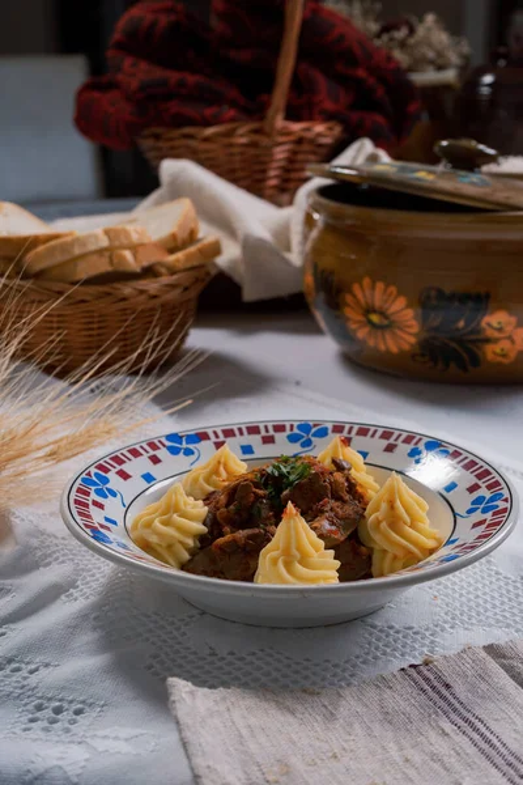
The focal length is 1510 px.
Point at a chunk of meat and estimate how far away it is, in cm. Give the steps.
Location: (232, 555)
Edges: (185, 571), (272, 537)
Size in pixels = √((272 − 185)² + (571 − 537)²) = 93 px
True size ≈ 4.8 cm
Depth = focal length × true size / size in pixels = 1510 × 4.8 / 93 = 77.9 cm
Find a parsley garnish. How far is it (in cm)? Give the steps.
Location: (283, 475)
Edges: (264, 488), (306, 461)
Size in pixels = √((306 − 264)² + (488 − 461)²) = 50 px
True size ≈ 2.6 cm
Depth = focal length × true size / size in pixels = 1510 × 2.6 / 50 = 78.5 cm
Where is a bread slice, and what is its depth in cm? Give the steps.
Location: (105, 263)
Edges: (37, 276), (166, 251)
Size in pixels = √((166 − 37)² + (276 − 251)²) = 131 px
True size ≈ 9.8 cm
Depth = focal length × true size / size in pixels = 1510 × 9.8 / 131 = 113.0 cm
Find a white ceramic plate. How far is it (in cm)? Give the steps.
Location: (383, 452)
Edges: (62, 510), (517, 510)
Size in pixels = 517 − 62 = 455 px
True size ≈ 24.6 cm
Depth = focal length × true size / size in pixels = 1510 × 24.6 / 455 = 81.6 cm
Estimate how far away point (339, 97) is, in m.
1.502
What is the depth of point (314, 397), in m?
1.126
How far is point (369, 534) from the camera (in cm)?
78.4
